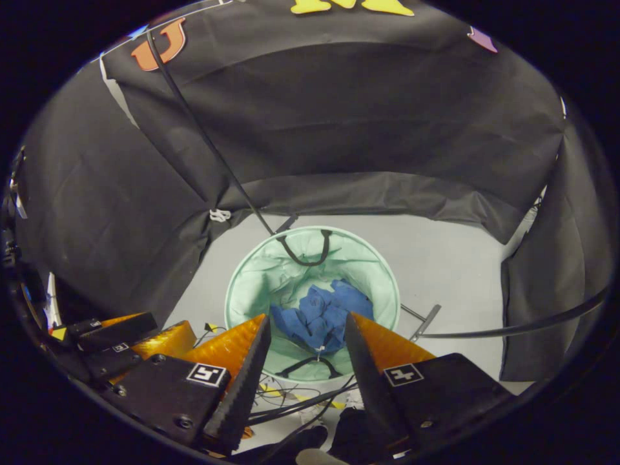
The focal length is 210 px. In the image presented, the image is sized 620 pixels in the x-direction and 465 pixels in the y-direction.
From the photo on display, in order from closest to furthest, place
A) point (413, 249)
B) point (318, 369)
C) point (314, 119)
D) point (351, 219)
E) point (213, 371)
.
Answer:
point (213, 371), point (318, 369), point (314, 119), point (413, 249), point (351, 219)

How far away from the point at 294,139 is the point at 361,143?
24.0 cm

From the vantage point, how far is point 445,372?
5.6 centimetres

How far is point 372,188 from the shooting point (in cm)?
90.3

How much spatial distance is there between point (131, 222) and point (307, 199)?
88.8cm

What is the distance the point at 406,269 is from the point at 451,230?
1.105ft

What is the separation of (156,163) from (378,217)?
1.095 m

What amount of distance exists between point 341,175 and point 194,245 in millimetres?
853

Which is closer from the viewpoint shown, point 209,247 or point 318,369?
point 318,369

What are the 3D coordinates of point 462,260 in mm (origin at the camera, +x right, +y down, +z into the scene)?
(622, 125, 673)

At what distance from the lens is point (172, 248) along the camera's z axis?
3.151ft

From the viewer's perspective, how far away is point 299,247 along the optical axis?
1.322ft

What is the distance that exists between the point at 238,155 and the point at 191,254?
2.131 ft

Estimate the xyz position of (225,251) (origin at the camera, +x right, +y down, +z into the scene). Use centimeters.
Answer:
(-41.9, 10.6, 96.4)

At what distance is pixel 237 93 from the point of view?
499 millimetres

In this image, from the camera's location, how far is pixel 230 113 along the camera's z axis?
0.567m

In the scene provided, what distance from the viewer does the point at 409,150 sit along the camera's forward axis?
2.166ft

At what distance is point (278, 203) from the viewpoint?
3.195ft

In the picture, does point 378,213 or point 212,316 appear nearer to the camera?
point 212,316

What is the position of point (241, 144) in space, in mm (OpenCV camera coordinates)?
(-256, -377, 690)

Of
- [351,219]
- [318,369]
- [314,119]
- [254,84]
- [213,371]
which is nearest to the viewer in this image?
[213,371]

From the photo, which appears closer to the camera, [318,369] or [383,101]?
[318,369]

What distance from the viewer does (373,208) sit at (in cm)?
97.0
